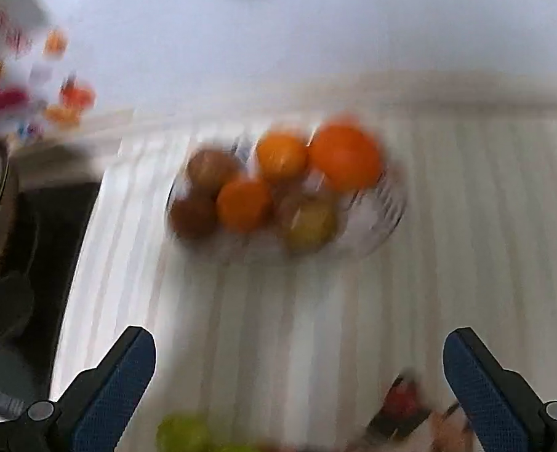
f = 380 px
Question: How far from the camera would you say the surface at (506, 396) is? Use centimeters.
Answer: 7.1 centimetres, roughly.

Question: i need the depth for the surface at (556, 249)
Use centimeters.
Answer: Roughly 34.0 centimetres.

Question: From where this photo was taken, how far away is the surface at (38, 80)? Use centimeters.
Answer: Somewhere near 45.5 centimetres.

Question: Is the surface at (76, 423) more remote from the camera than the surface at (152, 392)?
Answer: Nope

